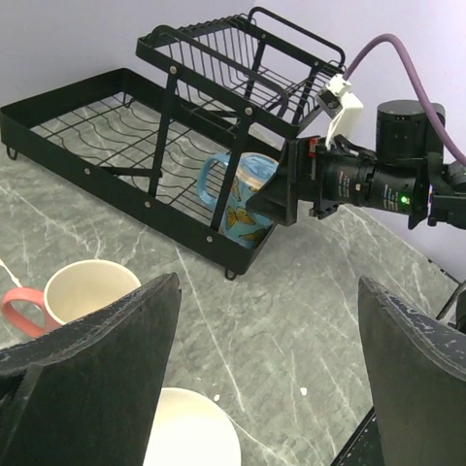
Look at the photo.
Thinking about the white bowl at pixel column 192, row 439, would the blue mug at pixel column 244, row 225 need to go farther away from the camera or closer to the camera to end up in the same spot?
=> Closer.
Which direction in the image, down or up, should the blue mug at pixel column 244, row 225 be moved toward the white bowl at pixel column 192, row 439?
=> Down.
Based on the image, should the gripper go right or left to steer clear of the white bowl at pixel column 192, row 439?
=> Right.
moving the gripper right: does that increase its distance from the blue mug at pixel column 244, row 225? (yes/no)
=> Yes.
